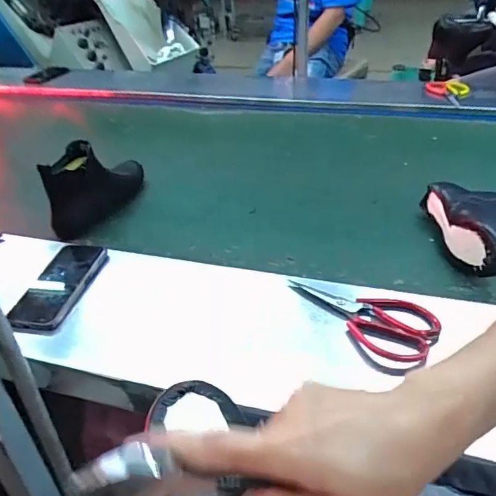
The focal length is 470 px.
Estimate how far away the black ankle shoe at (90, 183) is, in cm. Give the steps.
Edge pixels: (51, 227), (142, 166)
Actual span across the view ~ 20.2 cm
Apparent span = sqrt((142 - 51)**2 + (227 - 166)**2) = 110 px
Depth = focal length * actual span / apparent span = 470 * 20.2 / 110 = 86.3 cm
